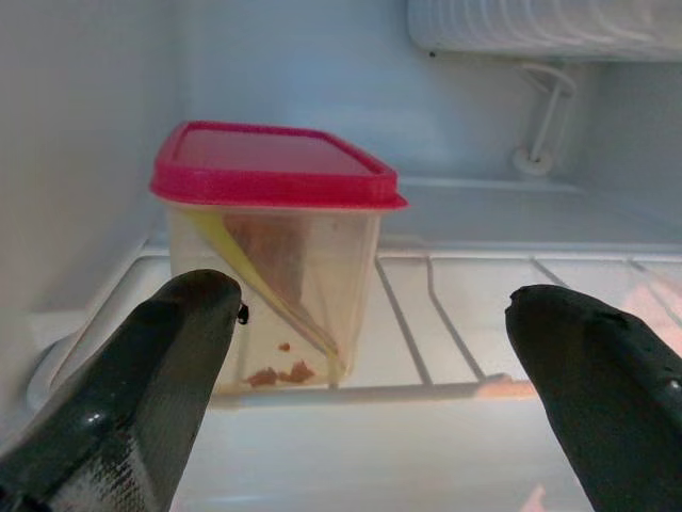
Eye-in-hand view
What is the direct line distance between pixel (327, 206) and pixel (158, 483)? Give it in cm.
7.6 centimetres

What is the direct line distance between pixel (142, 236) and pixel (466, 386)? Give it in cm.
15.7 centimetres

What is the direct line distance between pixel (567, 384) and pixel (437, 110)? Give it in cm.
28.2 centimetres

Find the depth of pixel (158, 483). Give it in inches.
2.6 inches

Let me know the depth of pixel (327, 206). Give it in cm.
11.9 centimetres

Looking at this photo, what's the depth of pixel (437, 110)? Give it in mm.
327 millimetres

